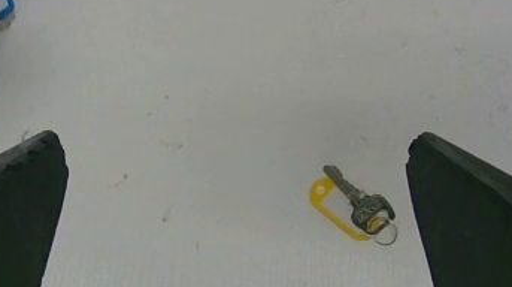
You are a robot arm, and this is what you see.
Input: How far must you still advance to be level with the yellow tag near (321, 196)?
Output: approx. 9.3 cm
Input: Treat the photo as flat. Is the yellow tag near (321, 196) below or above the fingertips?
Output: below
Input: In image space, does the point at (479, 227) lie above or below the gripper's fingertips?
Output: below
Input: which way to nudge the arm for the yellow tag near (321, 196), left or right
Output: right
